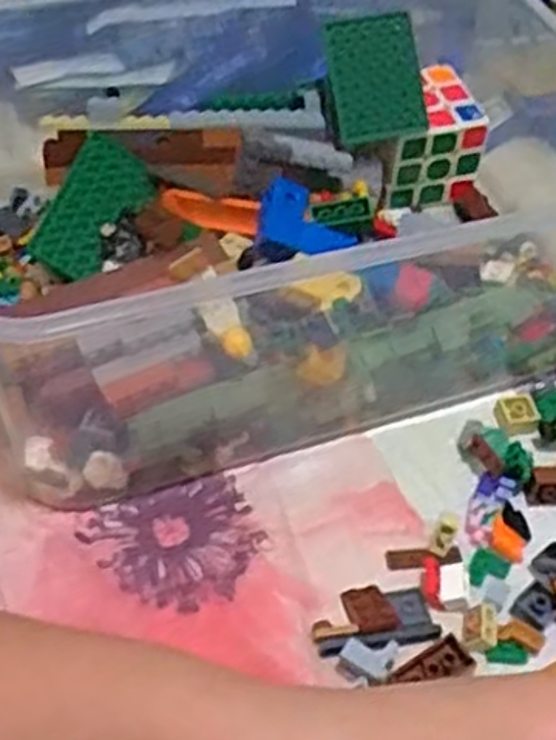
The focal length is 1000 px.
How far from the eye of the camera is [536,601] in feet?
1.30

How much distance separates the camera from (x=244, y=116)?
1.758 feet

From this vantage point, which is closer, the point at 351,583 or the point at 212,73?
the point at 351,583

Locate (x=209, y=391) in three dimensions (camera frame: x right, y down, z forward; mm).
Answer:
(-29, 9, 436)

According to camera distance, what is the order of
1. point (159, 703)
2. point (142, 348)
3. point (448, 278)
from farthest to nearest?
point (448, 278) > point (142, 348) > point (159, 703)

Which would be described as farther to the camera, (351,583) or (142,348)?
(142,348)

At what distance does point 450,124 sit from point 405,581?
260mm

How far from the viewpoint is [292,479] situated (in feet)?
1.46

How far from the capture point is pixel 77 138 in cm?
51.8

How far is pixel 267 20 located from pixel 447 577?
348 mm

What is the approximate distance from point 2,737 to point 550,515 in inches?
10.05

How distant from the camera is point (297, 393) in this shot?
43.6 cm

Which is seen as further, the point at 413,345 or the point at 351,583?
the point at 413,345

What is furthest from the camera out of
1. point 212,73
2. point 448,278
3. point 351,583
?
point 212,73

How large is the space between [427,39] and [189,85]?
18.2 centimetres

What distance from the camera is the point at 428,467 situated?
453 millimetres

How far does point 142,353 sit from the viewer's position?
0.45 m

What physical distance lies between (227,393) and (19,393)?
3.66 inches

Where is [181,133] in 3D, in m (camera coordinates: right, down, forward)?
(-0.050, -0.123, 0.524)

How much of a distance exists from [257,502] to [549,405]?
147mm

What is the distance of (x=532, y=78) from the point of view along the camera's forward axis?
0.59 m

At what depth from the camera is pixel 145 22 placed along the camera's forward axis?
1.925 ft

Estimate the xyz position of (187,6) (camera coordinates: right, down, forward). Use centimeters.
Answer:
(-5.1, -20.8, 57.5)
